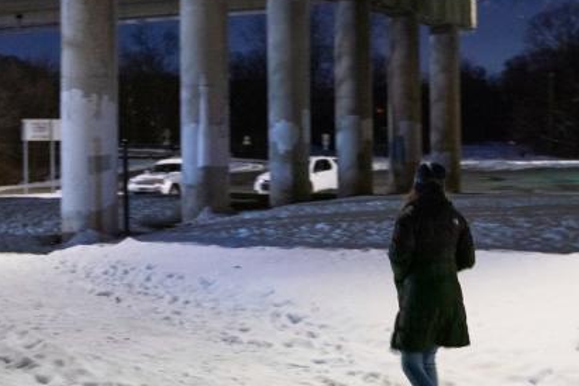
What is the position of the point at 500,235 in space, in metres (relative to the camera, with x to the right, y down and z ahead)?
(3.07, 0.61, 14.76)

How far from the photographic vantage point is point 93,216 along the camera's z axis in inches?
723

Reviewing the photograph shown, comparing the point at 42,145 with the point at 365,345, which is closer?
the point at 365,345

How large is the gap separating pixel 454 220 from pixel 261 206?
2117cm

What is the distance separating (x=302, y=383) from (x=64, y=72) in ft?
36.7

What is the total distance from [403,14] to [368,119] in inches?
194

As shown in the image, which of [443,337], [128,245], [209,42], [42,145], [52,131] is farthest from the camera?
[42,145]

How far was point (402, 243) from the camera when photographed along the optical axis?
6.23 metres

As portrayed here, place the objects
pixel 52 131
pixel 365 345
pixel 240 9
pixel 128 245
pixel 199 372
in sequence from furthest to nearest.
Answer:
pixel 240 9 → pixel 52 131 → pixel 128 245 → pixel 365 345 → pixel 199 372

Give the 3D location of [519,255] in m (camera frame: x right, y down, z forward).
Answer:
(2.85, 0.77, 12.64)

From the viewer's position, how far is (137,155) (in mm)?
66616

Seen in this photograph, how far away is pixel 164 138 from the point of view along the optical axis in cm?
7688

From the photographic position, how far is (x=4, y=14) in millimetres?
40444

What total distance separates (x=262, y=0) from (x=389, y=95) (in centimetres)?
579

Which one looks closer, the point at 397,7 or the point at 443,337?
the point at 443,337

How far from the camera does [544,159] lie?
226 feet

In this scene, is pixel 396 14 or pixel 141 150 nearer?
pixel 396 14

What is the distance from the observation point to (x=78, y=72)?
1802 centimetres

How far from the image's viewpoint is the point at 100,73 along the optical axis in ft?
59.6

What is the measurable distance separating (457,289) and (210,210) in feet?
52.6

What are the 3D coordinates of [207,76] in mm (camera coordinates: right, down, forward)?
(-1812, -2576, 22114)

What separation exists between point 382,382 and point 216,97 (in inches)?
575

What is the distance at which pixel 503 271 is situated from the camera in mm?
11867
